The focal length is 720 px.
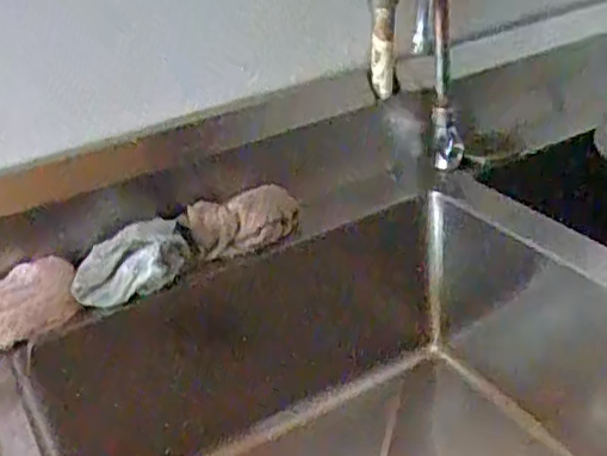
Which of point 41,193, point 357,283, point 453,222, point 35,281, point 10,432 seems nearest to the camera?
point 10,432

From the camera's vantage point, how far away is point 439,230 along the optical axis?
84.4 cm

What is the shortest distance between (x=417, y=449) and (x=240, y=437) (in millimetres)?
209

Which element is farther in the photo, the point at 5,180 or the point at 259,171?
the point at 259,171

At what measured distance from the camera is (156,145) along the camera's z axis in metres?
0.746

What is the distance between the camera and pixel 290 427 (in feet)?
2.815

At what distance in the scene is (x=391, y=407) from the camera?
0.871m

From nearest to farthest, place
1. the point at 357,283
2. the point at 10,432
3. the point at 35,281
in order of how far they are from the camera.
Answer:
the point at 10,432, the point at 35,281, the point at 357,283

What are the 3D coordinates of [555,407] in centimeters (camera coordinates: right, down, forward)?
(28.7, 20.5, 82.5)

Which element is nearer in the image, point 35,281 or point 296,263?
point 35,281

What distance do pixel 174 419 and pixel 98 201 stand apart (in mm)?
261

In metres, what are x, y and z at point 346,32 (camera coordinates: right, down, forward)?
(0.049, -0.222, 0.817)

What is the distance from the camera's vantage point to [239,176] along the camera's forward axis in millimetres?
788

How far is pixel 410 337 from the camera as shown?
94.1 centimetres

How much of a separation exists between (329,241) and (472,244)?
16.8 centimetres

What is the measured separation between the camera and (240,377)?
84.2cm

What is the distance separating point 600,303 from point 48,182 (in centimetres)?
56.1

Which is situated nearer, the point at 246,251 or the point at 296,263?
the point at 246,251

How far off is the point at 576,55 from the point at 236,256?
580 mm

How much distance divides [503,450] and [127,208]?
0.509 m

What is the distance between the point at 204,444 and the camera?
82.7 cm

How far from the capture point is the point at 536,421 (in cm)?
83.9

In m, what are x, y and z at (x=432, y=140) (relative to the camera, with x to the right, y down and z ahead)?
(0.163, -0.111, 0.913)
